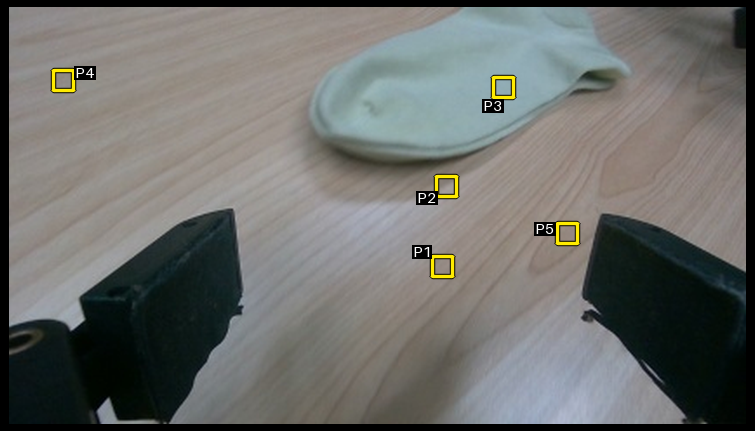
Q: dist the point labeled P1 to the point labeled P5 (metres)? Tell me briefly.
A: Roughly 0.059 meters in a straight line.
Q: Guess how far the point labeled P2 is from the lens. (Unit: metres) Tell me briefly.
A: Maybe 0.161 meters.
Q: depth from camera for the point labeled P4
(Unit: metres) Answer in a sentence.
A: It's 0.164 meters away.
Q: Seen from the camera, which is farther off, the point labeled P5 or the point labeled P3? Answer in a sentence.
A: The point labeled P3 is further.
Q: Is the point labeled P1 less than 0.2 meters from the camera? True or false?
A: True.
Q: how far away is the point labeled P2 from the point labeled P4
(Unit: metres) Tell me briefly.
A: Close to 0.173 meters.
